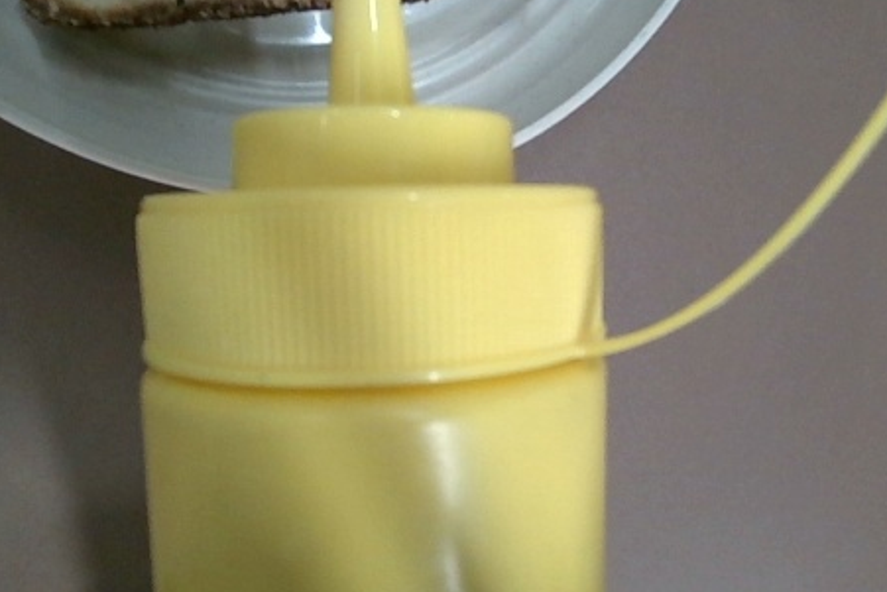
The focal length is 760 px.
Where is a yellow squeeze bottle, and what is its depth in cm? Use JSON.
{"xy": [374, 406], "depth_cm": 7.6}
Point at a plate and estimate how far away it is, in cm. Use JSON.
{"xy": [142, 103], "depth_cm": 15.4}
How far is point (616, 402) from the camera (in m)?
0.25
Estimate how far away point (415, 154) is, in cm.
8.4
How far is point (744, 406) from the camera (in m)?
0.27
